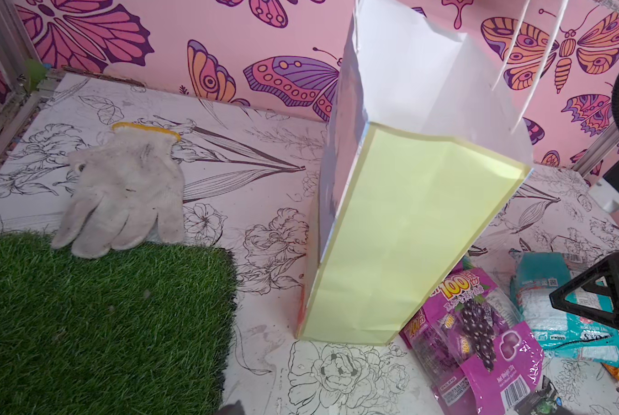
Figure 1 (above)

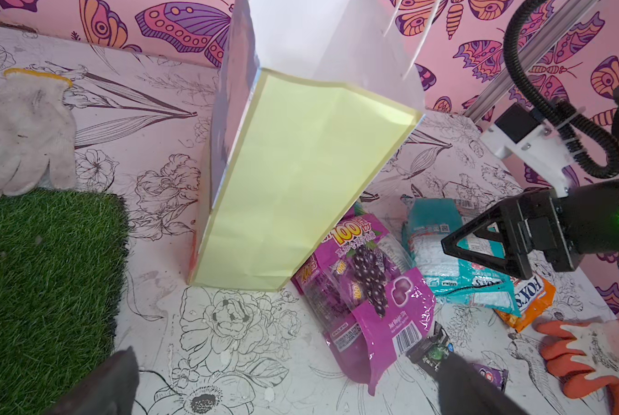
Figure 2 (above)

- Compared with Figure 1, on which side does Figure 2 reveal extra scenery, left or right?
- Right
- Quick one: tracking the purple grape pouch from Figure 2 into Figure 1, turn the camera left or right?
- Right
